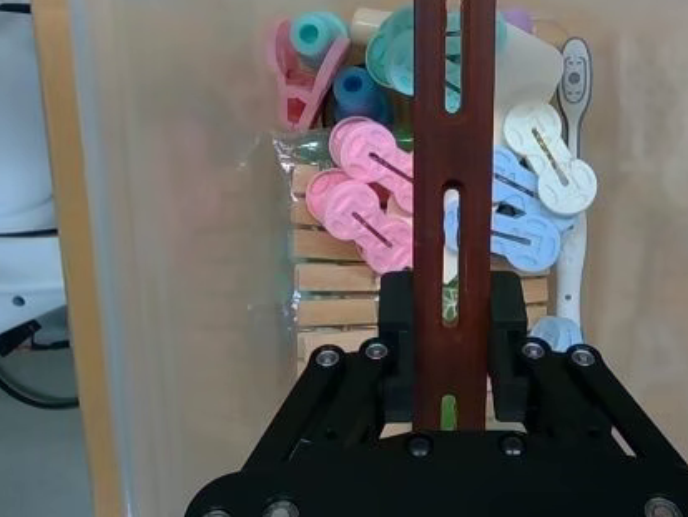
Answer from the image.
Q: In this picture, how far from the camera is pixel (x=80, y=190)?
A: Approximately 357 millimeters
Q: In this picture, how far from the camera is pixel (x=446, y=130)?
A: Approximately 154 millimeters
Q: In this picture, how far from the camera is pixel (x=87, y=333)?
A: Approximately 375 millimeters
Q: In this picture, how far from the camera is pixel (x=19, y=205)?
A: Approximately 496 millimeters
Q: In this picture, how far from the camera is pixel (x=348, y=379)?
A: Approximately 152 millimeters
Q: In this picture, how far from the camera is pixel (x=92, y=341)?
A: Approximately 376 millimeters
